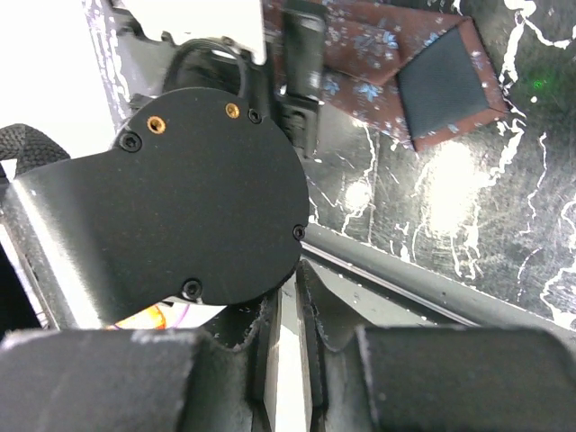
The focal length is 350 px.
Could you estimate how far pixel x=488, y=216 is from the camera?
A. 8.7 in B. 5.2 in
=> A
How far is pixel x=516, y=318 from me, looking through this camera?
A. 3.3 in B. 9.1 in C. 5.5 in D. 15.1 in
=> B
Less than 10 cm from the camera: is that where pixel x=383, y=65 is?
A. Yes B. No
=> B
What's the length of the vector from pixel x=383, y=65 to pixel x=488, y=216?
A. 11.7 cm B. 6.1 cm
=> A
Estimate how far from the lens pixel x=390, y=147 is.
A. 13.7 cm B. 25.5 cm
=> B
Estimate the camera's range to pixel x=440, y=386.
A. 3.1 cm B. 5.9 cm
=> A
